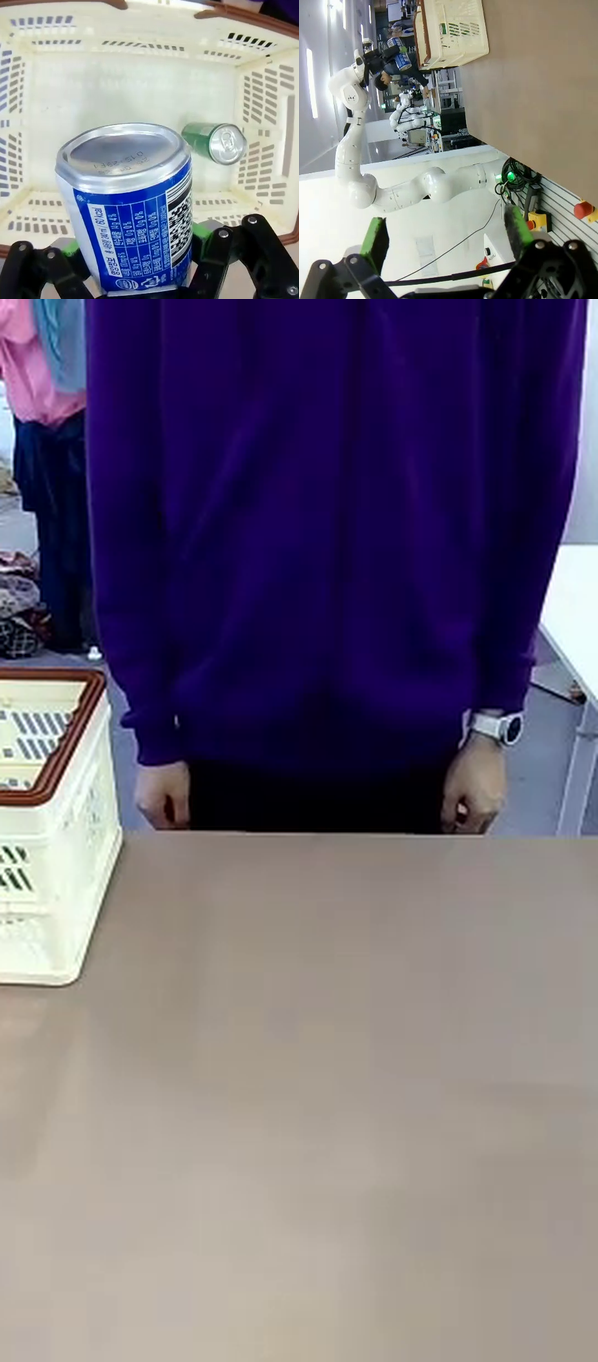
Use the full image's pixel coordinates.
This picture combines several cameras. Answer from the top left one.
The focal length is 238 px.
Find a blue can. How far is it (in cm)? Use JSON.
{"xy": [128, 207], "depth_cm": 8.3}
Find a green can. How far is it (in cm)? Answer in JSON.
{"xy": [216, 141], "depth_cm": 27.8}
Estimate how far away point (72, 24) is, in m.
0.238
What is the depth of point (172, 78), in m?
0.391
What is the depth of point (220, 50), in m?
0.316
